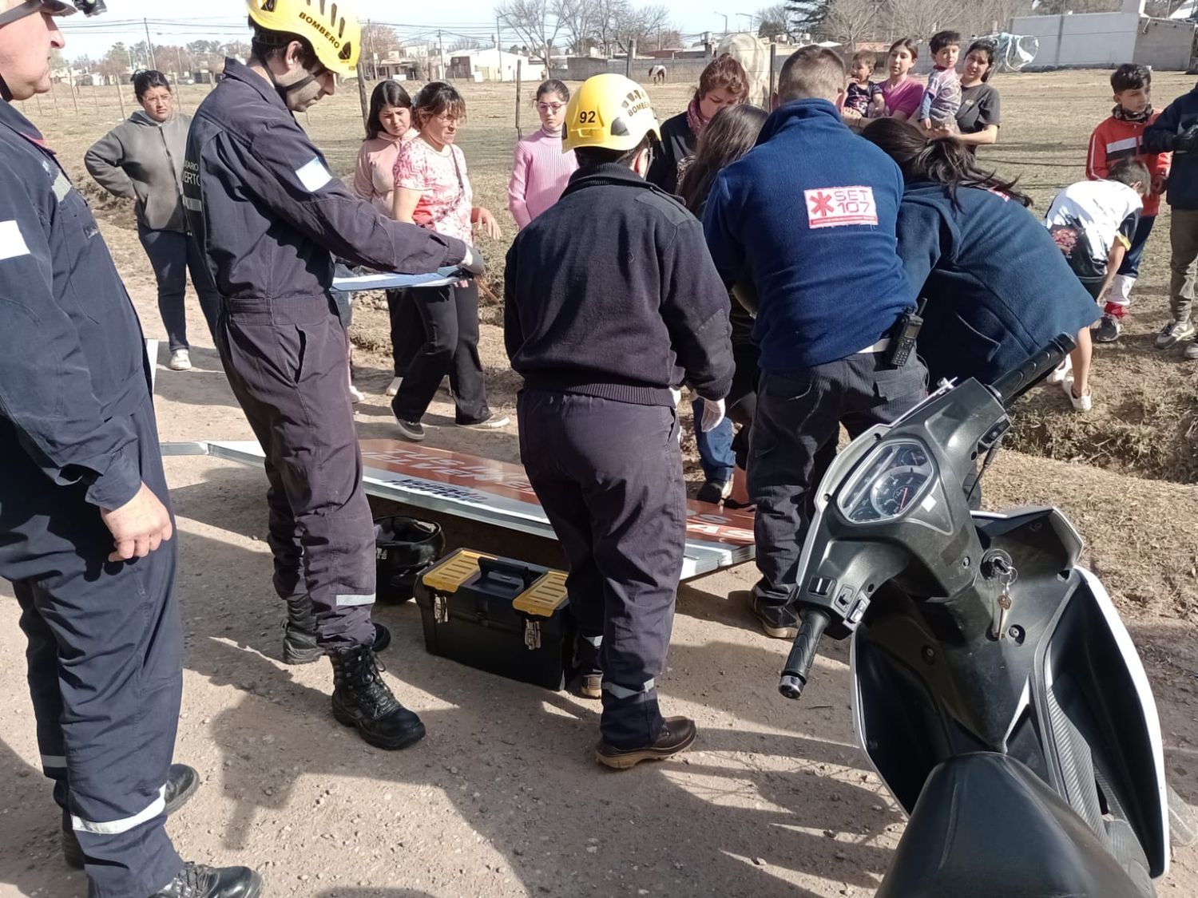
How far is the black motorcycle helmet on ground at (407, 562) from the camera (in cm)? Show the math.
Endpoints: (402, 516), (402, 603)
Real size ~ 37.2 cm
Size in pixels = 603 - 516 = 87 px
Focal length ~ 1000 px
Depth = focal length * real size / size in pixels = 1000 * 37.2 / 87 = 427.6 cm
